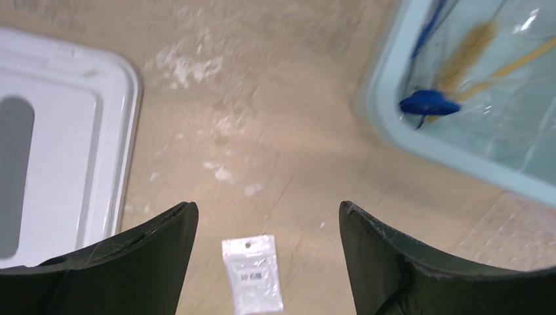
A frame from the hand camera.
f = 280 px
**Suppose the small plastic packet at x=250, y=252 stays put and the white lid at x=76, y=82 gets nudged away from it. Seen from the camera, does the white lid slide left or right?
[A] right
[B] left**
[B]

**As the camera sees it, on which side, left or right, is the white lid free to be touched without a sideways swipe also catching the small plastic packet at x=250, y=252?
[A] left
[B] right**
[A]

